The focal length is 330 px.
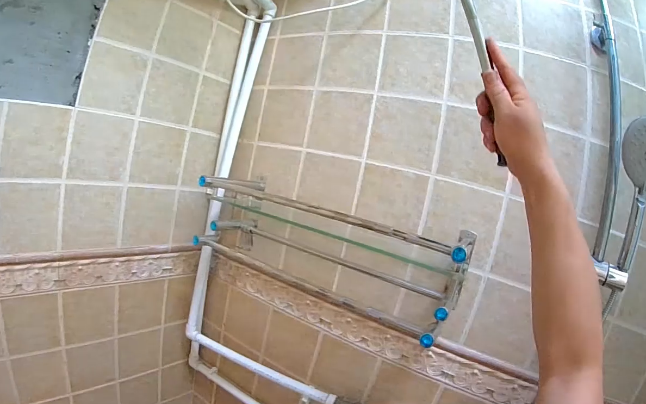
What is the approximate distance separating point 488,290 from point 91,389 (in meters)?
0.960

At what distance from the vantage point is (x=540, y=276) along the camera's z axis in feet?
0.938

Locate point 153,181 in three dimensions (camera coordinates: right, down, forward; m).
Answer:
(-0.392, -0.056, 0.706)

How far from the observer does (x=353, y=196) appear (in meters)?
0.713

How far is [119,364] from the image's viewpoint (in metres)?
0.681

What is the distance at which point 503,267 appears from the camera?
55.0 centimetres

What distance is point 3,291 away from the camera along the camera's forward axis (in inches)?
16.35

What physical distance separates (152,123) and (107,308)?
1.502 feet

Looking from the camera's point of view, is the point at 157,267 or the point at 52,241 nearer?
the point at 52,241

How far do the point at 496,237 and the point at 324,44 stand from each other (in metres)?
0.571

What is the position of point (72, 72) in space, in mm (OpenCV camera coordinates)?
(-472, -276, 481)

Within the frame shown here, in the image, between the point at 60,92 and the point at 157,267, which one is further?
the point at 157,267

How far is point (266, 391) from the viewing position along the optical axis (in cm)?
79.3

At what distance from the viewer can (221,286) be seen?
34.77 inches

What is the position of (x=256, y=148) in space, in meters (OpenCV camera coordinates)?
(-0.166, -0.138, 0.835)

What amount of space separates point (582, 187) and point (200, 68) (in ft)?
2.854

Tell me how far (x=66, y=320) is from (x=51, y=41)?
23.82 inches

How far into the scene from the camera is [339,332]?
70.2 centimetres

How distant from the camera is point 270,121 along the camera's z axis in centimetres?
81.8

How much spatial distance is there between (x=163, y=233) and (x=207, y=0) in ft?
1.995
